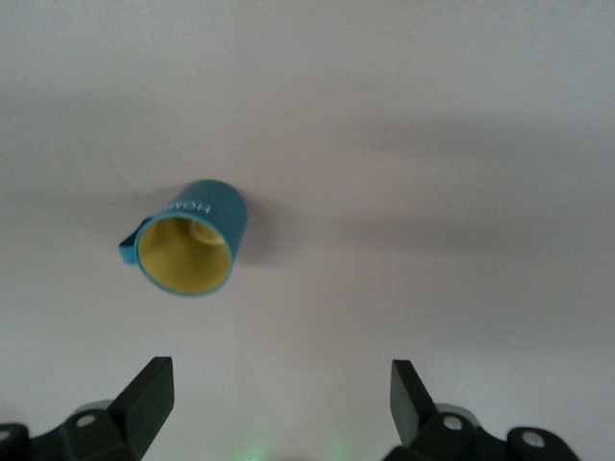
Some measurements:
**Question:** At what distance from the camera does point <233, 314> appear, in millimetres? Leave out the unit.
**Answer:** 458

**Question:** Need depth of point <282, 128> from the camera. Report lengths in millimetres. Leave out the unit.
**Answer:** 356

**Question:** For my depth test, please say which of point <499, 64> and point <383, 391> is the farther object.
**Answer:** point <383, 391>

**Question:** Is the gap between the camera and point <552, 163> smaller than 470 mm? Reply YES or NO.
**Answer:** YES

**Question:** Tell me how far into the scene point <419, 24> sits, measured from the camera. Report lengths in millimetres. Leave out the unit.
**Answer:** 315

